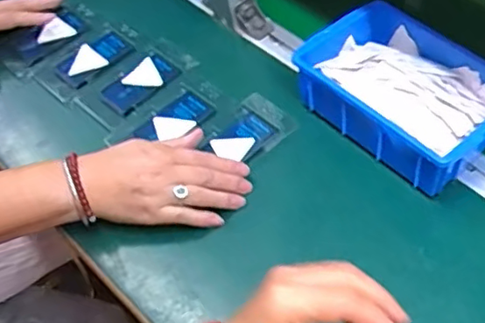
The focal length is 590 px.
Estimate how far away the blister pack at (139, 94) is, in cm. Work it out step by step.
Opposite edges: (109, 107), (168, 60)
True size ≈ 8.5 cm
Size in the image = √((168 - 109)² + (107 - 60)²) = 75 px
Depth = focal length × true size / size in the image = 590 × 8.5 / 75 = 66.9 cm
